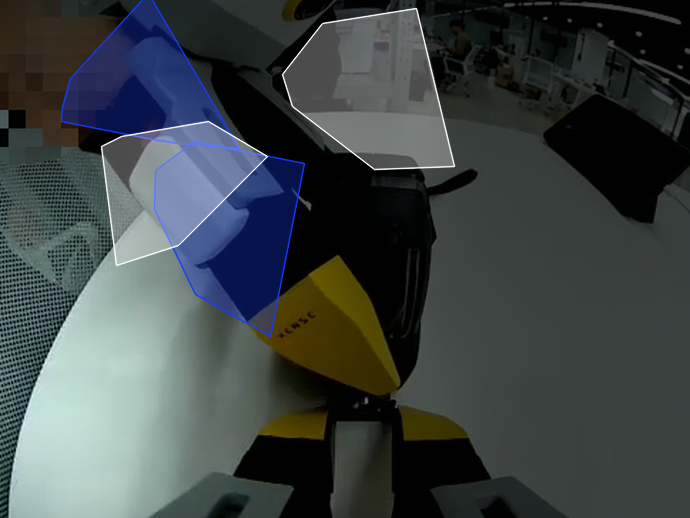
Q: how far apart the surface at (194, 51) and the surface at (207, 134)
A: Roughly 1.5 inches.
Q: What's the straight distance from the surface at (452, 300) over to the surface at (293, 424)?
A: Best guess: 4.8 inches.
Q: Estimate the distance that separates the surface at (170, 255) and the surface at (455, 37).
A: Looks like 199.2 inches.
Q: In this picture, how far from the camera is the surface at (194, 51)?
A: About 2.8 inches.
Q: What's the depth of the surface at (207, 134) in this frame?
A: 2.6 inches.
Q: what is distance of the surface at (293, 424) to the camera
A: I'd estimate 3.5 inches.
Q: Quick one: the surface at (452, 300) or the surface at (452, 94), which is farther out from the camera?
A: I think the surface at (452, 94).
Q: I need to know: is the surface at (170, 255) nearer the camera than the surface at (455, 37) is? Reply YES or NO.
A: YES
